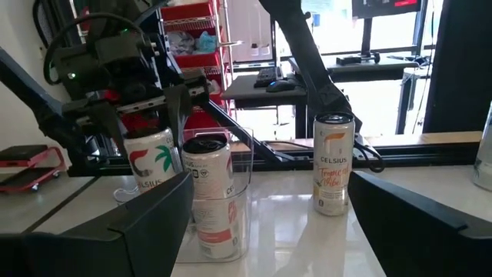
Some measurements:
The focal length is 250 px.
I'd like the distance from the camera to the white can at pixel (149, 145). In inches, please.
around 10.5 in
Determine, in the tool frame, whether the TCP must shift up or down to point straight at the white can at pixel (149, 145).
down
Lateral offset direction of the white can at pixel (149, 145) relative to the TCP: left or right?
left
